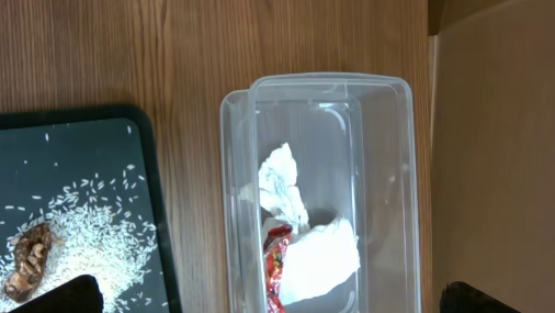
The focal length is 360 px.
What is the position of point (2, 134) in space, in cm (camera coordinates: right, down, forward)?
(-25.1, -2.0, 32.1)

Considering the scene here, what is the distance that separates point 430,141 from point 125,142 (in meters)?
0.443

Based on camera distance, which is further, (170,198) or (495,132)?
(495,132)

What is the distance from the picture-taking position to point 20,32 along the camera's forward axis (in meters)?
0.330

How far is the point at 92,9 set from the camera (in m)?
0.355

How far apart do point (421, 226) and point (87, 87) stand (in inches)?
19.00

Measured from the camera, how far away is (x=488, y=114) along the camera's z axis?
19.73 inches

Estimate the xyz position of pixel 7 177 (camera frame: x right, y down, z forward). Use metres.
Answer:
(-0.249, 0.019, 0.321)

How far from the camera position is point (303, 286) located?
0.412 metres

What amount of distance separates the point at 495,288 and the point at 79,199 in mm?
522

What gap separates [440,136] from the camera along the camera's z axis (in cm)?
58.0

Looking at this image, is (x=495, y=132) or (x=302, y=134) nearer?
(x=302, y=134)

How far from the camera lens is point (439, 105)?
1.926 feet

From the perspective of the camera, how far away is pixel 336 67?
47.3 centimetres

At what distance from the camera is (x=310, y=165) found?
45.1cm

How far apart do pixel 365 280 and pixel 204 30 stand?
0.378 meters

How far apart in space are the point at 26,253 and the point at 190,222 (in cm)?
15.2

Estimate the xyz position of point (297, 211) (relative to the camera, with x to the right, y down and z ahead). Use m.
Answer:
(0.024, 0.066, 0.423)

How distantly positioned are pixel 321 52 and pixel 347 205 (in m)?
0.203

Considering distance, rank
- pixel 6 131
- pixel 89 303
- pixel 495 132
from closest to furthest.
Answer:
pixel 89 303 → pixel 6 131 → pixel 495 132

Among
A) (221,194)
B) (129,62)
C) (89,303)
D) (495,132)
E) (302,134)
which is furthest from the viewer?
(495,132)

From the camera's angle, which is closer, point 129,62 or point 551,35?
point 129,62

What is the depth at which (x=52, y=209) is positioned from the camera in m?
0.335
